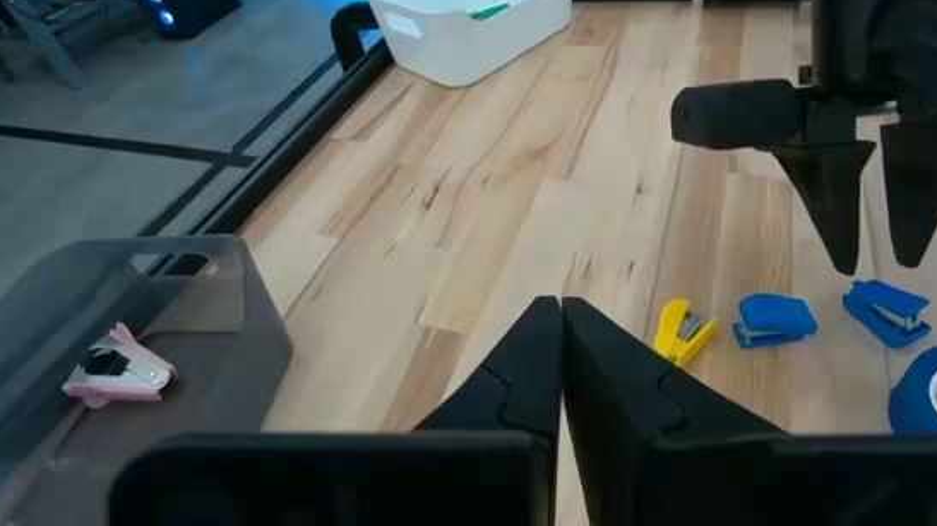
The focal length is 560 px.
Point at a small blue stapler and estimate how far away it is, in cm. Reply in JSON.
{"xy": [775, 322], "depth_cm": 28.7}
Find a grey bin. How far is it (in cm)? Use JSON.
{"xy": [45, 448], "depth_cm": 31.3}
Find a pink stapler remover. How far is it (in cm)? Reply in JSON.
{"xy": [120, 372], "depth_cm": 32.7}
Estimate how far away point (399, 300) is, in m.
0.363
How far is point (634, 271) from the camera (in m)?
0.352
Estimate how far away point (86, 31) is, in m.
3.199
